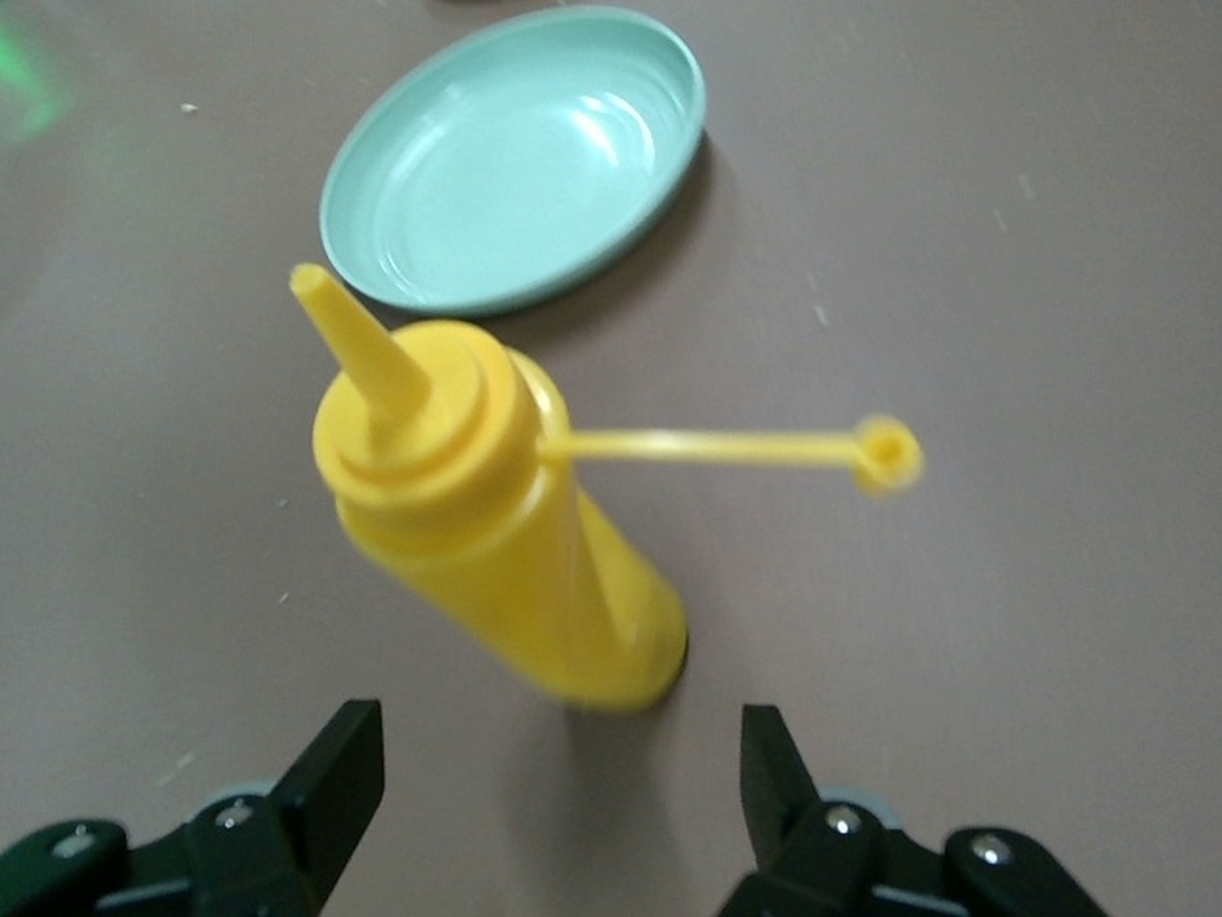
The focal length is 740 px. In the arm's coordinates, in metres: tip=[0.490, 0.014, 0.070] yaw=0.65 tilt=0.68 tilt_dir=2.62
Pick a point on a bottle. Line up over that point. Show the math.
Bottle: pixel (434, 425)
Spot straight below the gripper: (652, 766)
Gap right in the picture ≈ 0.007 m, after correcting for the viewing angle (in raw pixels, the point is left of the landing spot)
Gap up in the picture ≈ 0.034 m
Picture right, in the arm's axes = (cos(yaw), sin(yaw)) = (cos(0.65), sin(0.65)) = (0.796, 0.605)
Picture up, in the arm's axes = (-sin(yaw), cos(yaw)) = (-0.605, 0.796)
Move = gap right × picture right + gap up × picture up = 0.007 × (0.796, 0.605) + 0.034 × (-0.605, 0.796) = (-0.015, 0.031) m
Target = tip + move = (0.490, 0.014) + (-0.015, 0.031) = (0.475, 0.045) m
Length of the move = √((-0.015)² + 0.031²) = 0.034 m
Already lined up (within 0.02 m)? 0.034 ≥ 0.02, so no
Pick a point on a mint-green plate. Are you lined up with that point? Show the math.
Mint-green plate: pixel (527, 151)
Spot straight below the gripper: (652, 766)
Gap right in the picture ≈ -0.052 m
Gap up in the picture ≈ 0.296 m
Picture right, in the arm's axes = (cos(yaw), sin(yaw)) = (cos(0.65), sin(0.65)) = (0.796, 0.605)
Picture up, in the arm's axes = (-sin(yaw), cos(yaw)) = (-0.605, 0.796)
Move = gap right × picture right + gap up × picture up = -0.052 × (0.796, 0.605) + 0.296 × (-0.605, 0.796) = (-0.220, 0.204) m
Target = tip + move = (0.490, 0.014) + (-0.220, 0.204) = (0.270, 0.218) m
Length of the move = √((-0.220)² + 0.204²) = 0.300 m
Lined up (within 0.02 m)? 0.300 ≥ 0.02, so no
